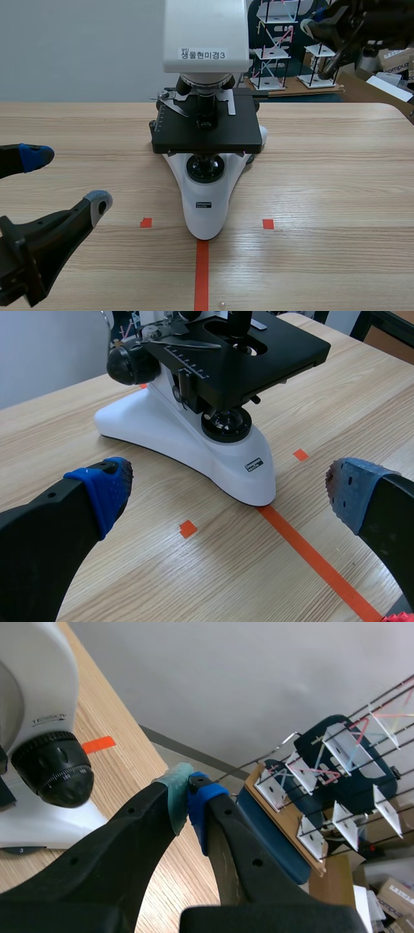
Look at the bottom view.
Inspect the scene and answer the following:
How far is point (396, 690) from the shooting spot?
105.4 centimetres

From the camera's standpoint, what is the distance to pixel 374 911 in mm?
1563

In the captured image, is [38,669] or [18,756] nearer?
[38,669]

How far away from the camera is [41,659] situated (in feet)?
0.490

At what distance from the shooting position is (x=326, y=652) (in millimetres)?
948

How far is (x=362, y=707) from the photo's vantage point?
1086mm

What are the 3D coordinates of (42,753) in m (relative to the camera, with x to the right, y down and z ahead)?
(-0.137, -0.018, 0.203)

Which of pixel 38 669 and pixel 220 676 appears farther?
pixel 220 676

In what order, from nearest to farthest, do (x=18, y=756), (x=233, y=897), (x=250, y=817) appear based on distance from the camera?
(x=233, y=897) < (x=18, y=756) < (x=250, y=817)

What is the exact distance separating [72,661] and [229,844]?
16.3cm

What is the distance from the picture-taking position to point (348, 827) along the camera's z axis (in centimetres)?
100.9

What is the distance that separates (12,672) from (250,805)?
3.049ft

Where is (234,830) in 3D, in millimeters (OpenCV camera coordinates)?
(7, 17, 79)

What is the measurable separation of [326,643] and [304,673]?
13.7cm

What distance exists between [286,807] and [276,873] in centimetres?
112.0

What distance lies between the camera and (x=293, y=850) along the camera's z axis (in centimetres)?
104.5

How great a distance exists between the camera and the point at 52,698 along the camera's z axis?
7.10 inches

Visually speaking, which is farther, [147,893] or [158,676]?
[158,676]

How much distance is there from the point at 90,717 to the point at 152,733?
943 millimetres

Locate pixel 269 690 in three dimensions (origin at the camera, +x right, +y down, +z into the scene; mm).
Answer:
(261, -380, 1118)

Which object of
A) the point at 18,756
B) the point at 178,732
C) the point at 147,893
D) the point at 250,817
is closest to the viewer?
the point at 18,756

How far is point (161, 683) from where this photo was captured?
109.3 centimetres

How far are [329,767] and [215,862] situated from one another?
44.14 inches
